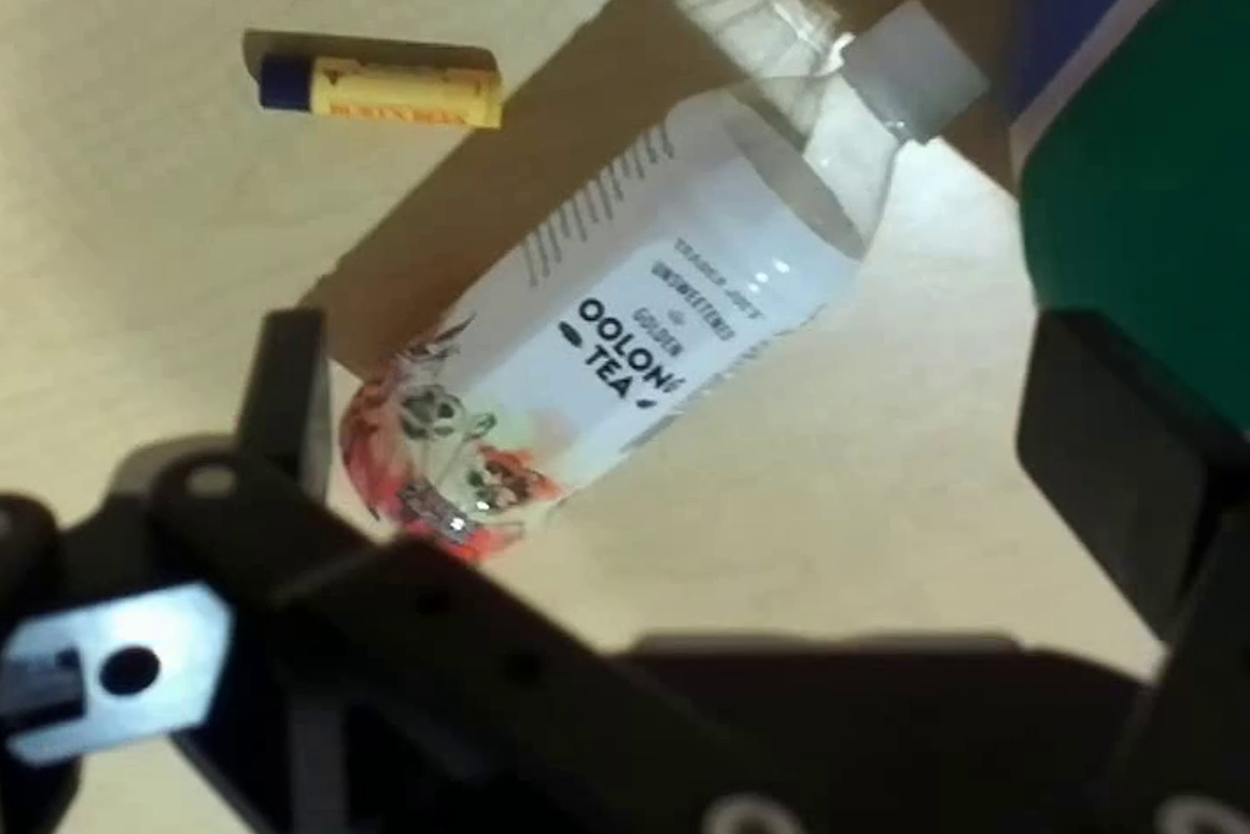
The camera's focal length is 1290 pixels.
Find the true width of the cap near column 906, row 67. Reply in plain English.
Around 3 centimeters, I'd say.

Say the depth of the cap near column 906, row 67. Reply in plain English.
It's about 34 centimeters away.

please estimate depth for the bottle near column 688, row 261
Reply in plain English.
Maybe 33 centimeters.

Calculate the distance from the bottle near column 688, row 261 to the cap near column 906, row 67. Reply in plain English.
Best guess: 8 centimeters.

